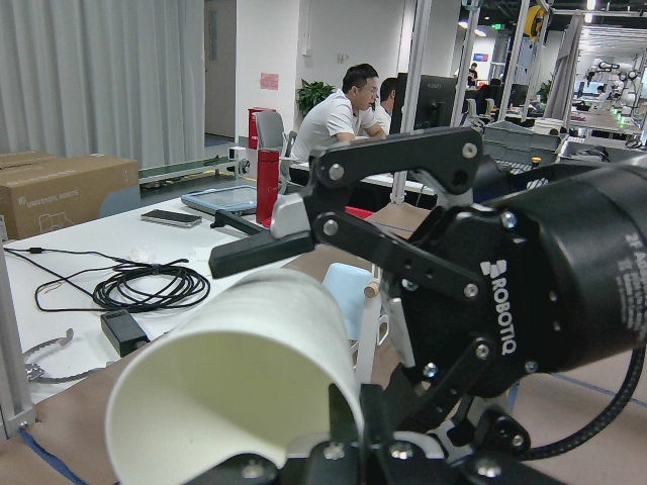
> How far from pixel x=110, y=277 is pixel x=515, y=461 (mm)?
around 1005 mm
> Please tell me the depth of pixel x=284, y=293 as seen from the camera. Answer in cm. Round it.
around 17 cm
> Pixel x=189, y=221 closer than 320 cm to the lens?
yes
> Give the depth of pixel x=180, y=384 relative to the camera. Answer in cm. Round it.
around 17 cm
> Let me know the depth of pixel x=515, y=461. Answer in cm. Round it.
around 11 cm
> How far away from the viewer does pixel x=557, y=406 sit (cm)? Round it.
around 62 cm
